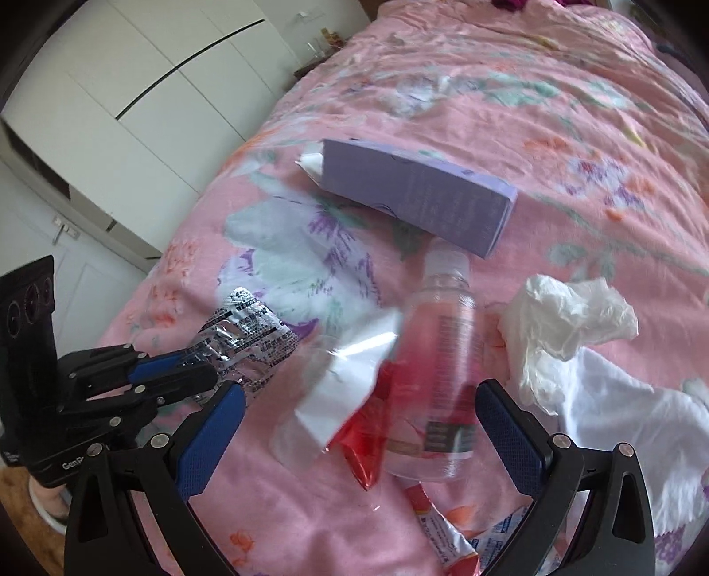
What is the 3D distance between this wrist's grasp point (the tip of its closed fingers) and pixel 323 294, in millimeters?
68

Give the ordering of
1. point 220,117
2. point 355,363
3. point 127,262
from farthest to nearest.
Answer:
1. point 127,262
2. point 220,117
3. point 355,363

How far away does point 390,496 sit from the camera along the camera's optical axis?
4.68 inches

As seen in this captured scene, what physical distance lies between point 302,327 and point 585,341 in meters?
0.159

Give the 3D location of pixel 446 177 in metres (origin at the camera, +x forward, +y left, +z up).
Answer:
(0.118, -0.043, 0.063)

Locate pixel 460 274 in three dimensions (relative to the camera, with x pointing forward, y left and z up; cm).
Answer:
(13.9, -5.5, 1.6)

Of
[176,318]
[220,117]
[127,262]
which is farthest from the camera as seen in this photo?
[127,262]

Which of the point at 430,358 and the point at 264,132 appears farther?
the point at 264,132

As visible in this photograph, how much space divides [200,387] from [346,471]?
97 mm

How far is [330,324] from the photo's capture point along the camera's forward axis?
17.0 cm

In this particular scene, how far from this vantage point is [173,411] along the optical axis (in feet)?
0.494

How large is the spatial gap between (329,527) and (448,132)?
307mm

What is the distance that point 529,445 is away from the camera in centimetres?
6.2

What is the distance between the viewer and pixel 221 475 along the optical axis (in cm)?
12.6

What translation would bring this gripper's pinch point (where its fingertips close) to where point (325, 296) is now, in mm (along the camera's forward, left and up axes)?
(46, 22, 42)

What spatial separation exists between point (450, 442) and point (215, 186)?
0.287 m

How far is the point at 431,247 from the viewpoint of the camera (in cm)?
14.9

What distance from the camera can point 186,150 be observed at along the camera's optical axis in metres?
0.984

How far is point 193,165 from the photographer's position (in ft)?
3.411

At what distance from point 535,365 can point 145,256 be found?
5.803ft

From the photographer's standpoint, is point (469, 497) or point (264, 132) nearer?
point (469, 497)

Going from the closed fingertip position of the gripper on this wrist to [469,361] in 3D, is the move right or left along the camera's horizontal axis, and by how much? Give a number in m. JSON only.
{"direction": "right", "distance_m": 0.046}

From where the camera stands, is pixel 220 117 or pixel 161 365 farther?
pixel 220 117

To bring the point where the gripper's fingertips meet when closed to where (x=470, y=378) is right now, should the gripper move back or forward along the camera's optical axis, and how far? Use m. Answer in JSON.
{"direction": "back", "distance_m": 0.024}

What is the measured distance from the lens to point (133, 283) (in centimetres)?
130.4

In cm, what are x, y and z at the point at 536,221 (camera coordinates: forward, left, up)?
(13.4, -10.8, 5.0)
